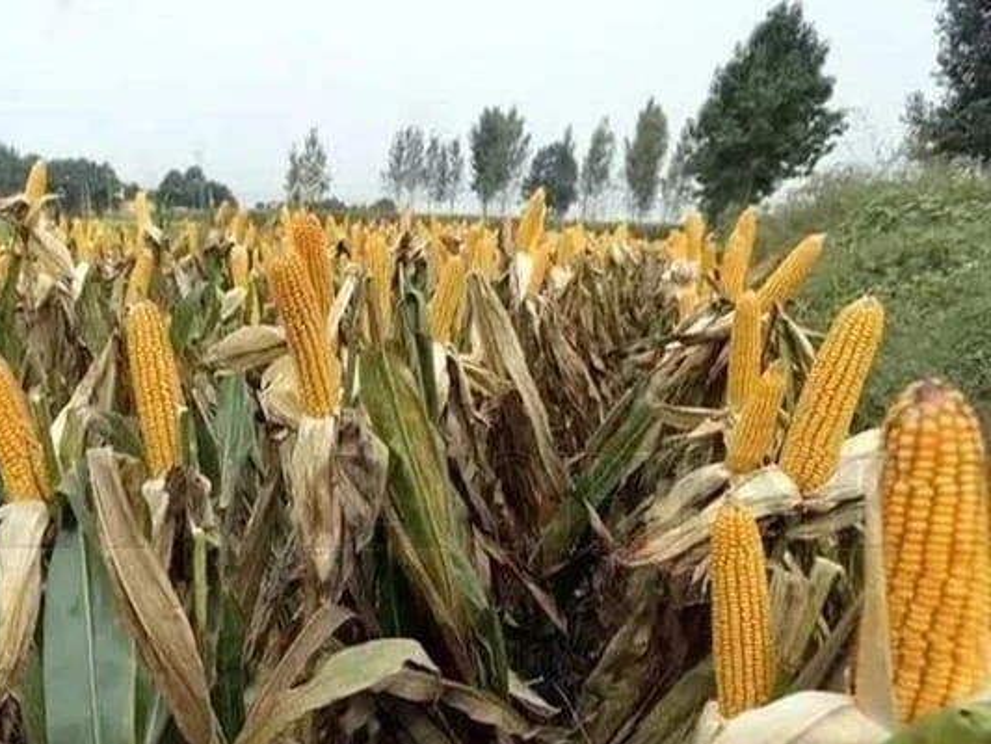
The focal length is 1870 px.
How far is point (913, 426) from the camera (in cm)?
97.2
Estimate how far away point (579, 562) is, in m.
1.08
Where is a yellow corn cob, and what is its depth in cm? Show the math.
Location: (936, 549)
Edge pixels: (932, 382), (936, 709)
Size in the image = √((936 − 932)² + (709 − 382)²) = 327 px
Real size ≈ 17.0 cm
Depth = focal length × real size ÷ size in the image = 1870 × 17.0 ÷ 327 = 97.2 cm
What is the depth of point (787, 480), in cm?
102.6
